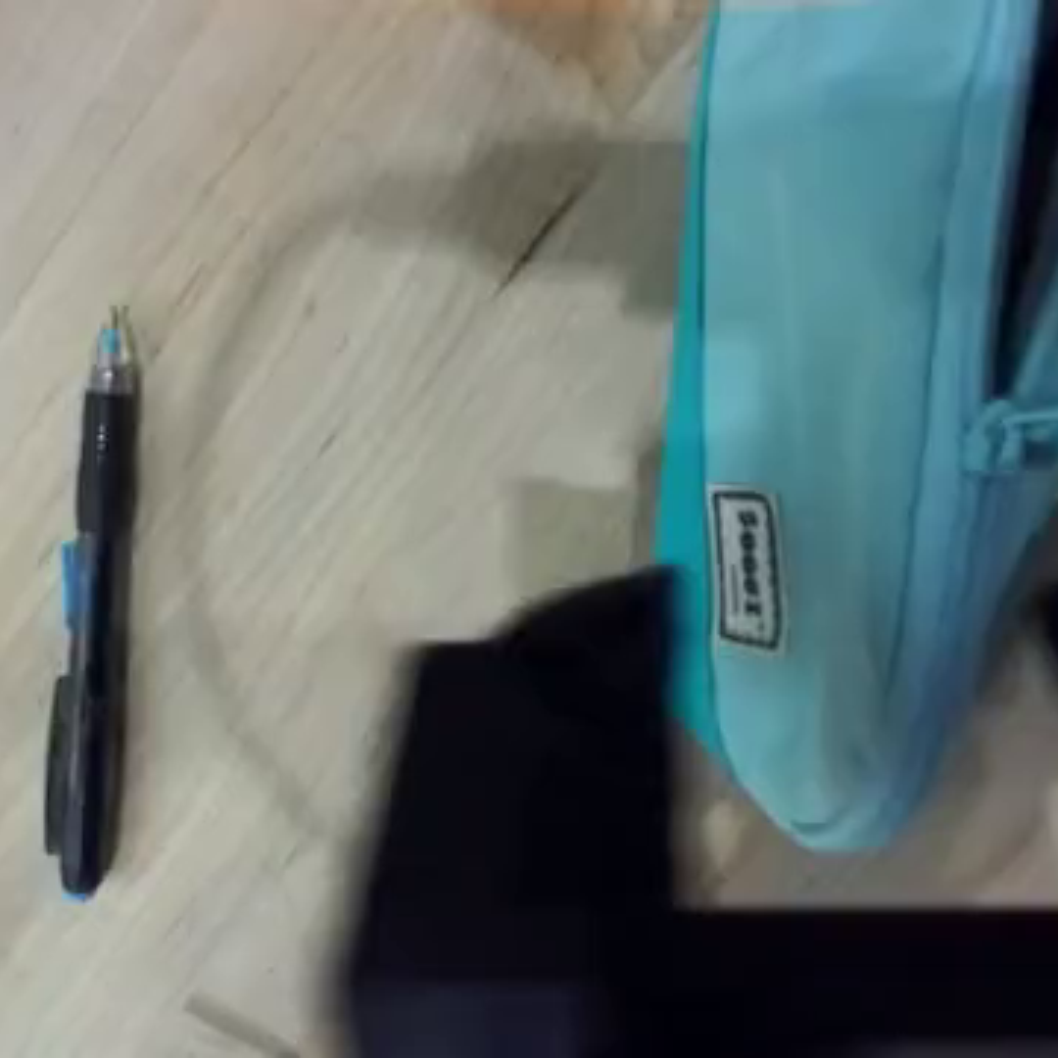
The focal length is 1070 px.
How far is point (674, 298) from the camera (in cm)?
25.6
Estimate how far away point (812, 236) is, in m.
0.187
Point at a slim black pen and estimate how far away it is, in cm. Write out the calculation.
Location: (92, 630)
Opposite edges: (75, 897), (114, 311)
Size in pixels = √((114 - 75)² + (897 - 311)²) = 587 px
Actual size ≈ 14.7 cm
Distance from the camera = focal length · actual size / size in pixels = 1070 · 14.7 / 587 = 26.8 cm
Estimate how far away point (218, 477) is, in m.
0.265
